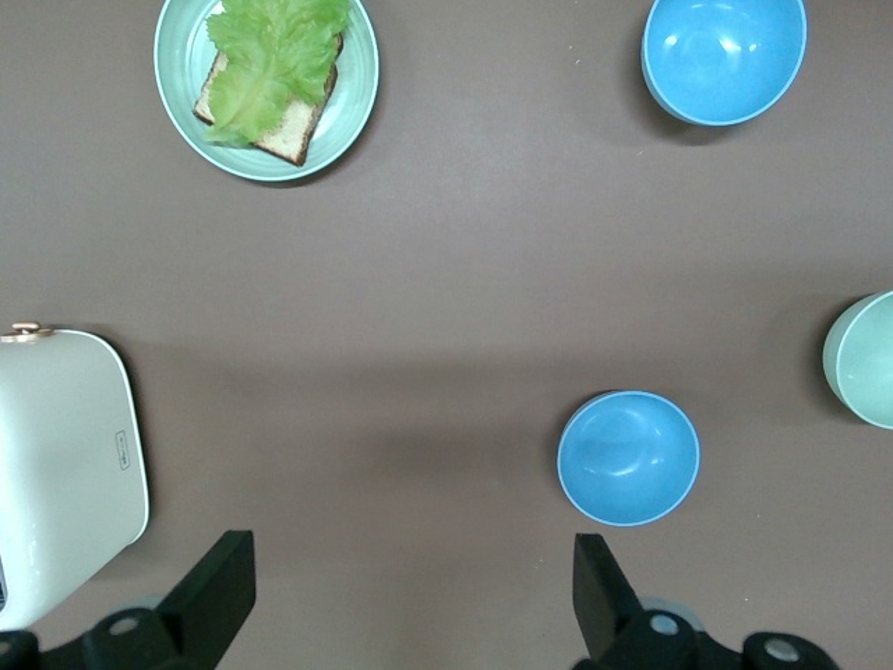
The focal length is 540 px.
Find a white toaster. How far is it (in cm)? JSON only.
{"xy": [63, 468], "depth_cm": 43.8}
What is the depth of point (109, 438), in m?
0.501
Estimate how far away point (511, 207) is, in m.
0.517
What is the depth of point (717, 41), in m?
0.483
